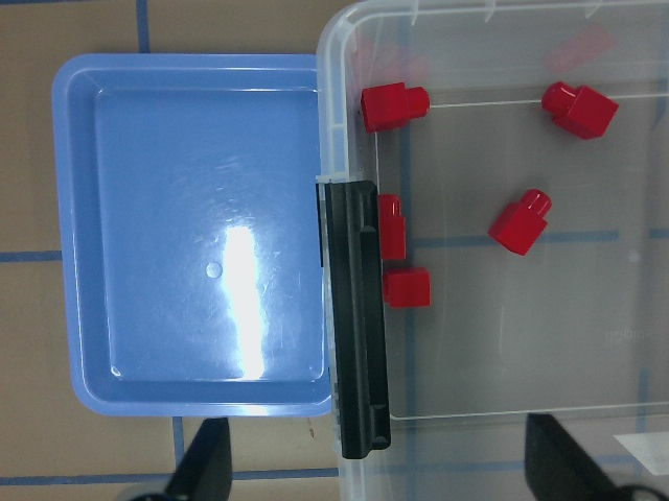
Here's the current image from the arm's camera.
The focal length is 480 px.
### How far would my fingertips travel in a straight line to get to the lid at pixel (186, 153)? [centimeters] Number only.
36.1

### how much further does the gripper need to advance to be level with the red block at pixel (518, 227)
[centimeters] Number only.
27.7

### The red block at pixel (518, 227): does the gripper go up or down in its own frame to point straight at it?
up

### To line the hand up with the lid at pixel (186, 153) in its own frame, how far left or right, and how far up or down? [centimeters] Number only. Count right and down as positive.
-15.5, -11.5

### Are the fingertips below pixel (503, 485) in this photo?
no

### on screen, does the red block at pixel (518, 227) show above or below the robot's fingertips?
above

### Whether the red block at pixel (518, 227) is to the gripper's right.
yes

